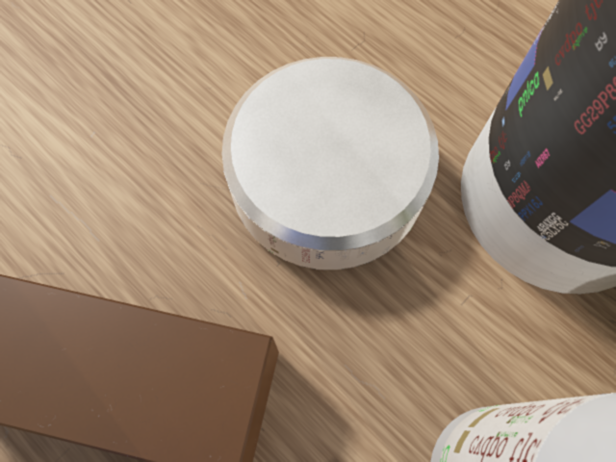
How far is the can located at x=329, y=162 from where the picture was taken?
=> 0.210 meters
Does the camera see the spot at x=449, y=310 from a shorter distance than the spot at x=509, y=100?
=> no
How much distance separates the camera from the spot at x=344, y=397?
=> 0.215 meters
